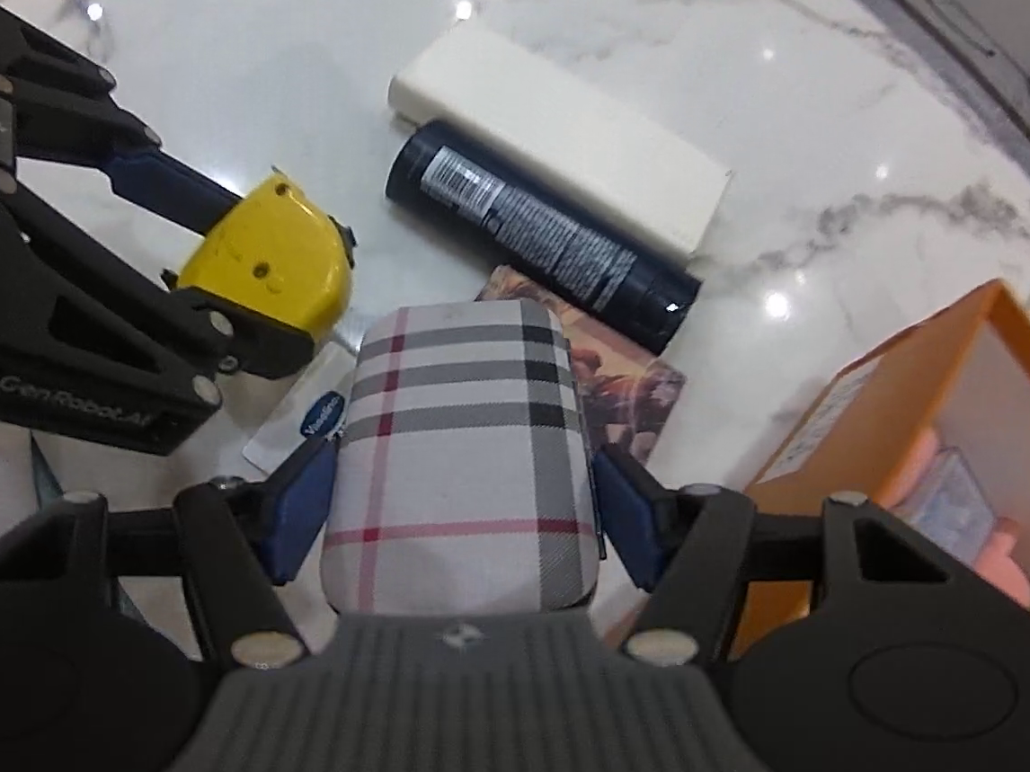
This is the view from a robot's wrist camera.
Verify: width of the bottle at pixel (444, 175) > 21 mm?
yep
how long is the bottle at pixel (444, 175)
(in millimetres) Digits only.
135
Depth reading at the box at pixel (979, 374) (millimetres)? Digits only.
205
